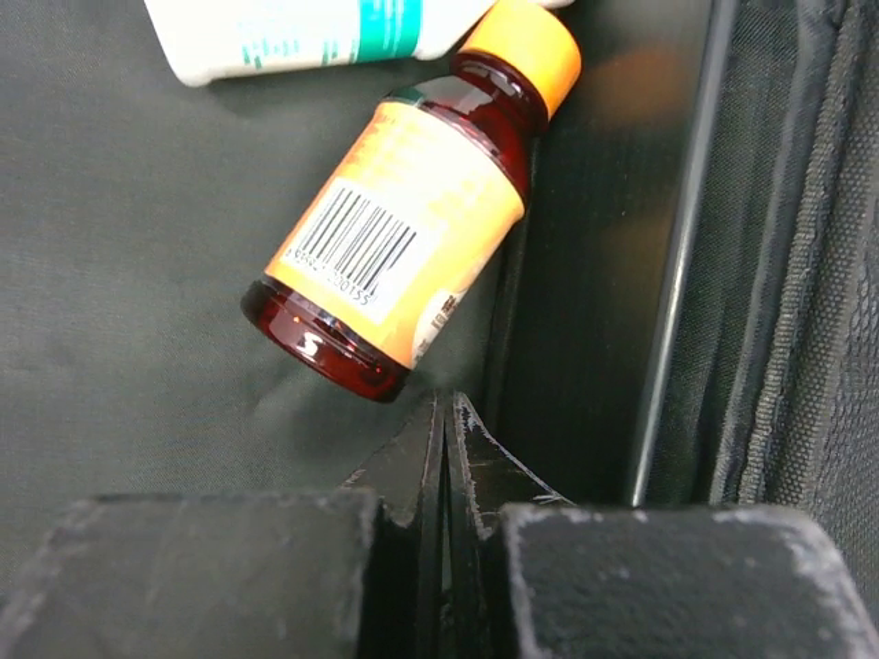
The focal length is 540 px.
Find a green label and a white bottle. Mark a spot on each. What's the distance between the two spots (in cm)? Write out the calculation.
Green label: at (389, 21), depth ~ 11.7 cm
White bottle: at (212, 40), depth ~ 10.7 cm
Gap in the image plane ~ 3.6 cm
Depth gap = 11.7 - 10.7 = 1.0 cm
Distance = sqrt(gap in the image plane**2 + depth gap**2) = sqrt(3.6**2 + 1.0**2) = 3.7 cm
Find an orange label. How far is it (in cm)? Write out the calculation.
Position in the image: (407, 220)
Edges: (340, 318), (466, 138)
Span in pixels = sqrt((466 - 340)**2 + (318 - 138)**2) = 220 px
True span ~ 4.7 cm
Distance = focal length * true span / span in pixels = 540 * 4.7 / 220 = 11.5 cm
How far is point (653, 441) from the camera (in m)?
0.101
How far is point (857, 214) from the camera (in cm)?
8.0
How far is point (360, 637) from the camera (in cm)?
3.3
